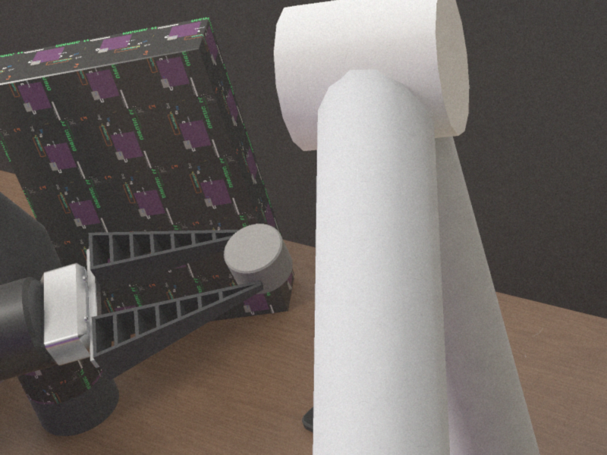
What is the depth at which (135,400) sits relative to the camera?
1248mm

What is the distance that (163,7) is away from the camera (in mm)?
1764

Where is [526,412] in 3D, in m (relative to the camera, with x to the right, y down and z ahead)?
(0.114, 0.094, 0.706)

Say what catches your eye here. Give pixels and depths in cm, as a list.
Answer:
- cylinder (259, 257): 89.8 cm

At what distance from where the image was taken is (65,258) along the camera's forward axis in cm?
128.3

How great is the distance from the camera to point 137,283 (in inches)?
50.90

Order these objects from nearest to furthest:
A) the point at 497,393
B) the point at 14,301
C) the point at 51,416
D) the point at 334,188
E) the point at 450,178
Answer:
the point at 334,188 → the point at 450,178 → the point at 497,393 → the point at 14,301 → the point at 51,416

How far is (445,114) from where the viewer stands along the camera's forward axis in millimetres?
533

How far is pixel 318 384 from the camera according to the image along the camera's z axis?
18.46 inches

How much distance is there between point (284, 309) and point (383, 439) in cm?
85.4

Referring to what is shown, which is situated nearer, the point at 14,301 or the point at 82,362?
the point at 14,301

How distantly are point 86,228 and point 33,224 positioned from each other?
0.117 meters

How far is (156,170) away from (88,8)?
715 millimetres

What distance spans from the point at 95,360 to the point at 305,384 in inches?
13.77

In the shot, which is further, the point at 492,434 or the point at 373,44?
the point at 492,434

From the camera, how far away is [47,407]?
121.4cm

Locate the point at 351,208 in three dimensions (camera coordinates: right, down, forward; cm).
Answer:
(1.7, -0.7, 49.5)

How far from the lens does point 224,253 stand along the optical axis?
0.909m
